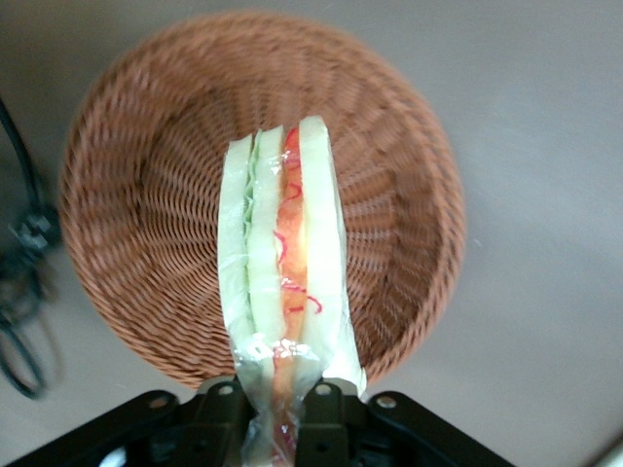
1. Give me the depth of the point at [207, 278]. Report lengths in cm. No need to be exact. Digits only.
33
2. Give me the depth of the basket @ [146, 175]. Report lengths in cm. No need to be exact. Digits only.
31
3. Give me the depth of the point at [314, 252]. Report lengths in cm. No need to be exact. Digits only.
13
4. Give me the depth of the point at [83, 358]. Report lengths in cm. No need to be exact. Digits only.
39
5. Give me the depth of the point at [292, 260]. Report lengths in cm. No need to be exact. Digits only.
13
6. Give me the depth of the point at [441, 56]. Report lengths in cm. No need to be exact. Digits only.
27
7. what depth is the point at [484, 326] at
Report lengths in cm. No need to be exact. Digits only.
33
8. How far away does the point at [519, 285] sit from the point where this was shot in cm? No need to be exact. Digits only.
32
